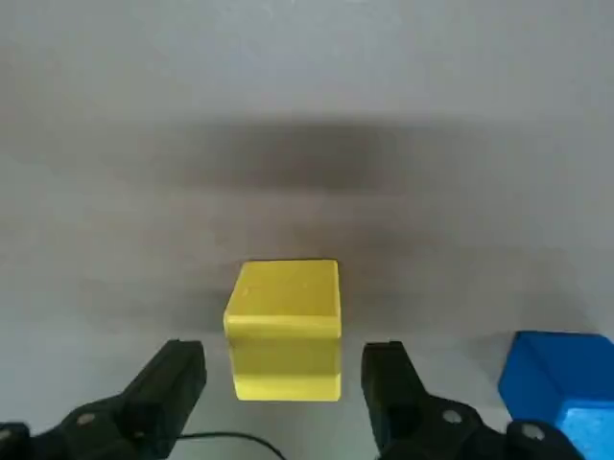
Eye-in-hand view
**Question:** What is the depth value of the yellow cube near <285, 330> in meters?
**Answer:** 0.152 m.

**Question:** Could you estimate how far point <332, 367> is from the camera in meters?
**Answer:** 0.158 m.

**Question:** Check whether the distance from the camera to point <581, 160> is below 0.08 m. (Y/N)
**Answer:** N.

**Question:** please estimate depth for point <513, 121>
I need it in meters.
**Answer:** 0.164 m.

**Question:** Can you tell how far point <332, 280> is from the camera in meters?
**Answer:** 0.175 m.

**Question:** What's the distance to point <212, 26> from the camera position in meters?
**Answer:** 0.151 m.

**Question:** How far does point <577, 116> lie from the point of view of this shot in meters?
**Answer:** 0.162 m.

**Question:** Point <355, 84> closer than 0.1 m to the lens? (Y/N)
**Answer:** N.

